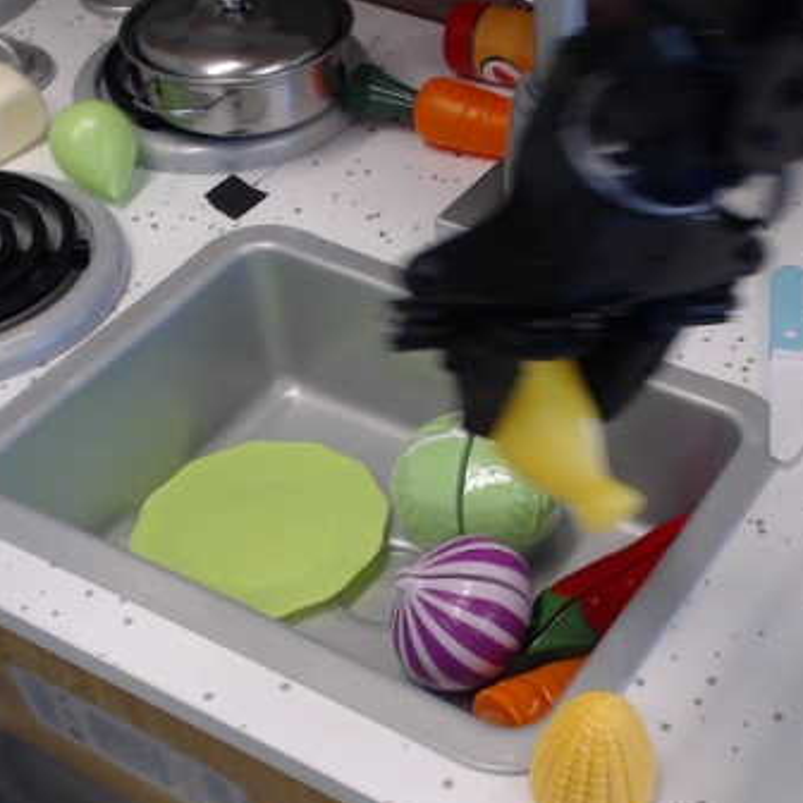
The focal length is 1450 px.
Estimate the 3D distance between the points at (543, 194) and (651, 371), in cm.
6.7
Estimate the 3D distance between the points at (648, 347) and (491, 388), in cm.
4.4
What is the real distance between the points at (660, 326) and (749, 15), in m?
0.134
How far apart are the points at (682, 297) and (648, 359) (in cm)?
2.0
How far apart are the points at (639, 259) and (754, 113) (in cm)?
6.6
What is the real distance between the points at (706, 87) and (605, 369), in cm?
13.1
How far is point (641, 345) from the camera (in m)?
0.397
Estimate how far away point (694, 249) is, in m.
0.386
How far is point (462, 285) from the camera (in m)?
0.358
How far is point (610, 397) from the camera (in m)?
0.420
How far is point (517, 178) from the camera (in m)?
0.379
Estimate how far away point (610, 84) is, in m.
0.323
